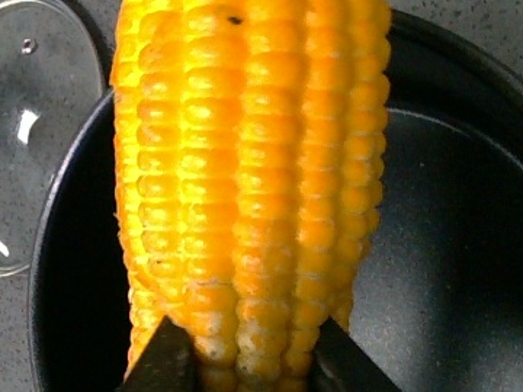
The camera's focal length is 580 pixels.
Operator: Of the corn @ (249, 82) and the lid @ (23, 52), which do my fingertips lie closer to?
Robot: corn
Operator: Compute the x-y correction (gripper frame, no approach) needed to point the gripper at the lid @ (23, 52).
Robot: left by 3.7 inches, then down by 1.1 inches
